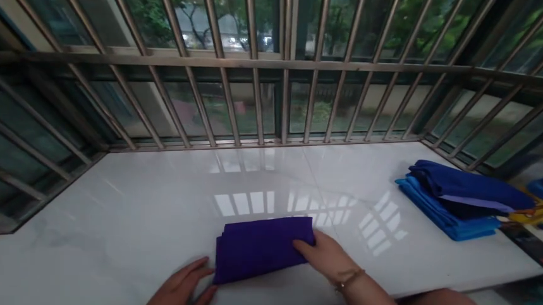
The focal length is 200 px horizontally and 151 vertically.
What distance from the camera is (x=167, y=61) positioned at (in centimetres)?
59.9

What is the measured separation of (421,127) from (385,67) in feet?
1.793

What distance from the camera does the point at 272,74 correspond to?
664mm

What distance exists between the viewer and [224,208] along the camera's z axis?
51.38 inches

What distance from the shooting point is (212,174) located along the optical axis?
104.3 centimetres

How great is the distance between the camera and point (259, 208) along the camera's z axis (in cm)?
138.1

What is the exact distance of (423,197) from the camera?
53.1 centimetres

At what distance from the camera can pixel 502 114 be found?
58.2cm

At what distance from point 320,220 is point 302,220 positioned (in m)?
0.789

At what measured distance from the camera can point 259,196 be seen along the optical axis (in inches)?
50.42

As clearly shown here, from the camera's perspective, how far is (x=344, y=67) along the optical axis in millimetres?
625

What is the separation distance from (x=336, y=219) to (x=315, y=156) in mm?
605

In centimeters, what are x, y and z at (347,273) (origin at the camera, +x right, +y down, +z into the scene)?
(12.6, 26.6, 31.0)

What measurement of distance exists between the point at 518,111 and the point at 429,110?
0.351 metres

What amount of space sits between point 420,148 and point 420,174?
43.1 cm

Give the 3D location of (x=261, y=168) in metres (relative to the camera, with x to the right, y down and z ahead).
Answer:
(-0.046, 0.115, 1.070)

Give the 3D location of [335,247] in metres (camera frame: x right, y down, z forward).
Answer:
(0.124, 0.243, 0.365)
